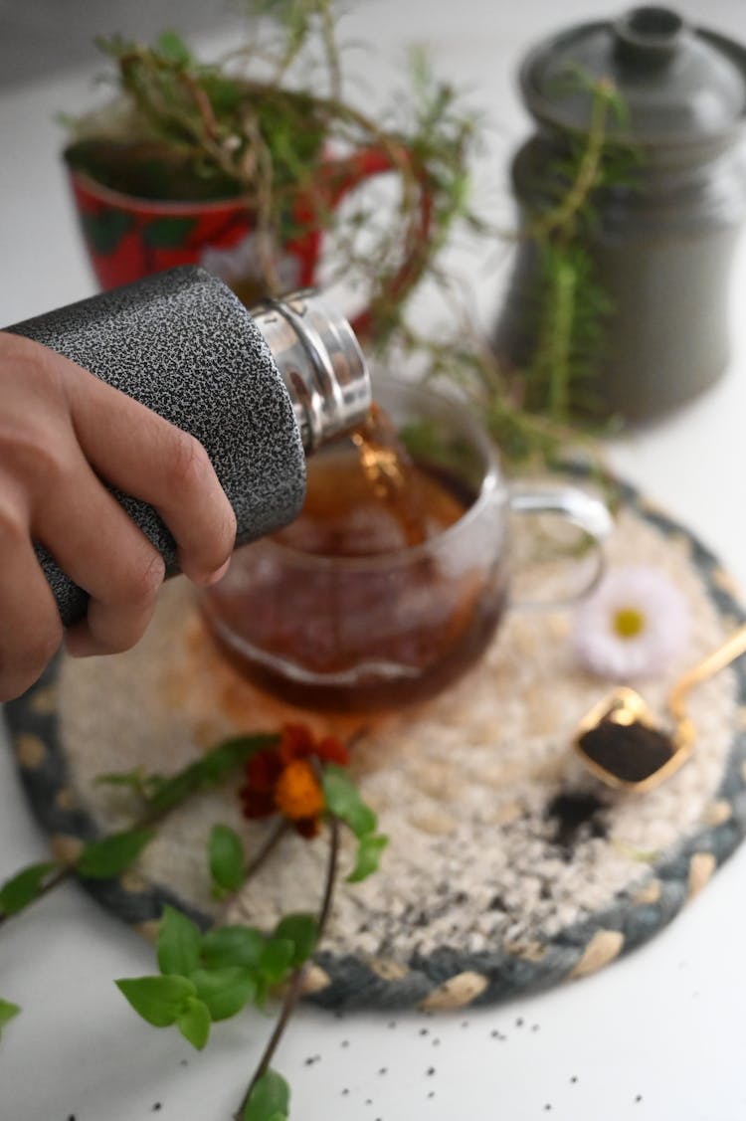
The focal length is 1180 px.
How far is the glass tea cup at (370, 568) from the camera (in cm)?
47.9
